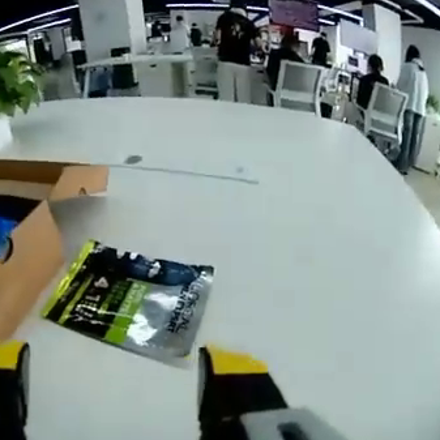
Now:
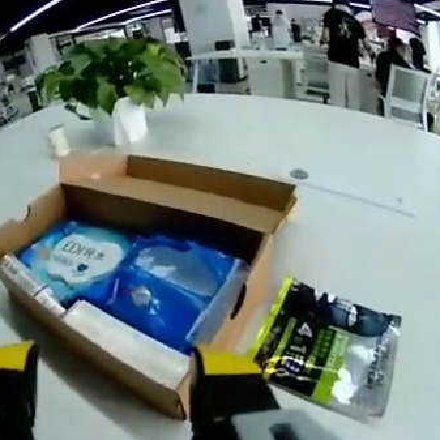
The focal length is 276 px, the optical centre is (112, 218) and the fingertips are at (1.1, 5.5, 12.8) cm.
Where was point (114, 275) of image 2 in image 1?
out of view
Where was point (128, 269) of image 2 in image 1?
out of view
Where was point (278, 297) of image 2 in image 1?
[79, 257]
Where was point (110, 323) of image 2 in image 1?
out of view
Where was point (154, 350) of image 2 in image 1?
out of view
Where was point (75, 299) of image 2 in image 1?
out of view
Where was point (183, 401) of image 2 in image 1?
out of view
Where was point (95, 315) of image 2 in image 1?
out of view
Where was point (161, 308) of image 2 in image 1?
out of view
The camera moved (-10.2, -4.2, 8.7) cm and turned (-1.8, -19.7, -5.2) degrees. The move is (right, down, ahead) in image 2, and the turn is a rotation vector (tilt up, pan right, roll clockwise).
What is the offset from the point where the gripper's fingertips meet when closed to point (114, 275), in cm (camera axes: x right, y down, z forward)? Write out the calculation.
Same point in image 1: out of view, so can't triangulate
Estimated depth ≈ 28.1 cm
Right of the camera ≈ 0.2 cm
Down from the camera ≈ 6.0 cm
From the fingertips = (right, down, depth) - fingertips = (0.2, 6.0, 28.1) - (1.1, 5.5, 12.8) = (-0.9, 0.5, 15.3) cm
Between the fingers? no
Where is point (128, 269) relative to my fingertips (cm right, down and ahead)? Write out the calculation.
Same point in image 1: out of view, so can't triangulate
Estimated depth ≈ 27.0 cm
Right of the camera = (x - centre x) * depth / focal length = (128 - 112) * 27.0 / 276 = 1.6 cm
Down from the camera = (y - centre y) * depth / focal length = (269 - 218) * 27.0 / 276 = 5.0 cm
From the fingertips = (right, down, depth) - fingertips = (1.6, 5.0, 27.0) - (1.1, 5.5, 12.8) = (0.5, -0.5, 14.2) cm
Between the fingers? no
